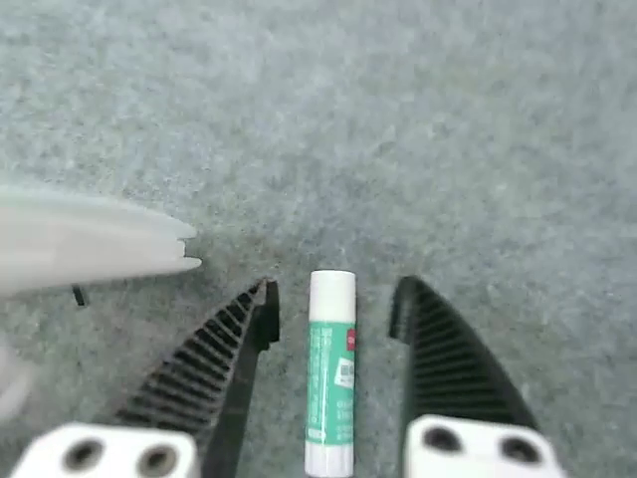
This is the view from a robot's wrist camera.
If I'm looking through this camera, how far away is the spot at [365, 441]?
18.6 cm.

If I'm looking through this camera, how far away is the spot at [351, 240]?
20.9 cm.

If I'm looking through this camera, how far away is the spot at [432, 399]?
8.8 cm.

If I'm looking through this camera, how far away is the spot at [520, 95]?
22.7 cm.

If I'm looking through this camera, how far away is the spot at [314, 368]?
18.2 cm.

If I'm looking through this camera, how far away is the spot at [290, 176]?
21.8 cm.

